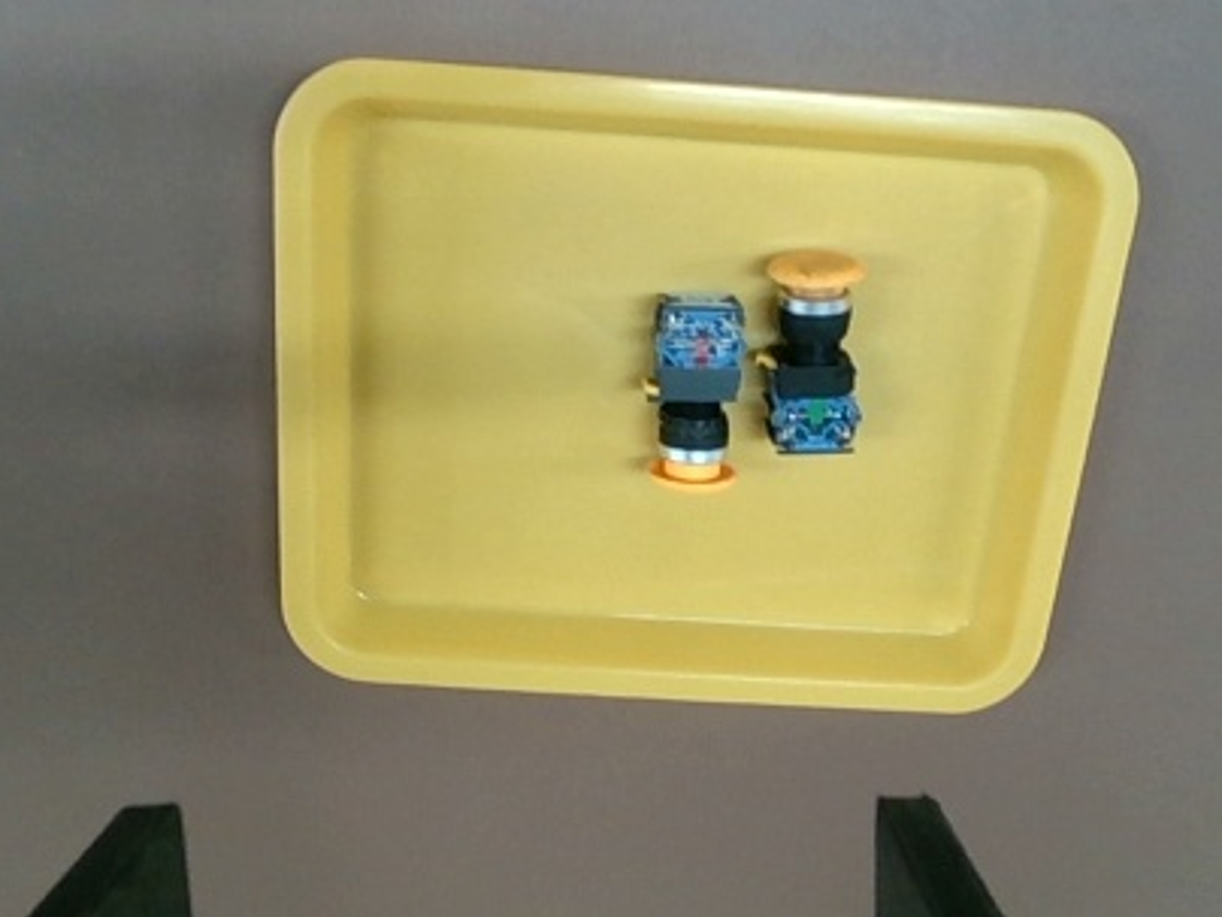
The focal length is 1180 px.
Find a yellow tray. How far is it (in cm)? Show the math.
Location: (485, 222)
Endpoints: (280, 364), (1089, 415)
Size in the image = √((1089 − 280)² + (415 − 364)²) = 811 px
Actual size ≈ 33.4 cm
Distance from the camera = focal length × actual size ÷ size in the image = 1180 × 33.4 ÷ 811 = 48.6 cm
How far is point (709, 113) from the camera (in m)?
0.454
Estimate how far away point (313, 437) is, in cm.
48.2
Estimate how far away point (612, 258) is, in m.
0.488
